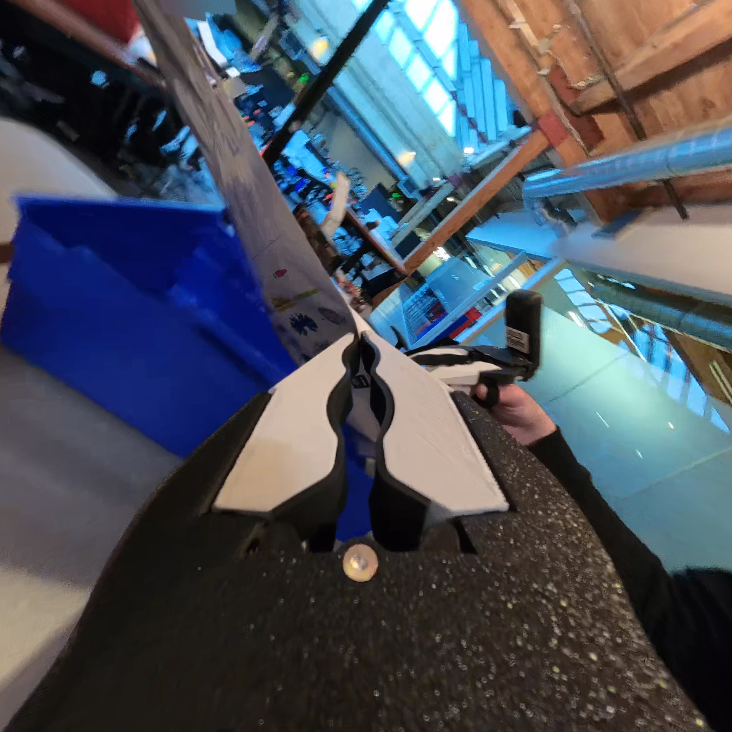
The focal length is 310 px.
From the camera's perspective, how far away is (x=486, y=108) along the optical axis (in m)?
4.227

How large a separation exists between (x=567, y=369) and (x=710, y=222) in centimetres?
157.0

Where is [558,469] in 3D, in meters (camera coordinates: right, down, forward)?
(0.244, 0.131, 0.390)

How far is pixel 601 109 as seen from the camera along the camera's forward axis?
3.024 meters

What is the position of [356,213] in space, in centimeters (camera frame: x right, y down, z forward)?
(-8.0, -129.8, 261.7)

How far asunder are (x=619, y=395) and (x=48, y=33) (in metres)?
3.556

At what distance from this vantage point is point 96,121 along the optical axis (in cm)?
207.1

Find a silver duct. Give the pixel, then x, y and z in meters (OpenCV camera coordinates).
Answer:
[633, 162], at (1.860, -1.413, 2.133)

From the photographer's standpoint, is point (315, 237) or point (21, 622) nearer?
point (21, 622)

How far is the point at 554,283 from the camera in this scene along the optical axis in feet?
12.464

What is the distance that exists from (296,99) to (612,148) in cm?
446.2

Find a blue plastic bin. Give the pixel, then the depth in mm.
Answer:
[119,301], 170 mm

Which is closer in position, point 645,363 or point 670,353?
point 645,363

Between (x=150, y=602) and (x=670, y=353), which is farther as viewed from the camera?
(x=670, y=353)

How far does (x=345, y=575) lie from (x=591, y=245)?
4.536 meters

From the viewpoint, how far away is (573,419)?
7.405ft

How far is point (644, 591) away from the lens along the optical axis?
343 mm

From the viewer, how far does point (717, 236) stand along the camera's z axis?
2.311m

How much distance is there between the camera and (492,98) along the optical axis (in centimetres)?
403.6
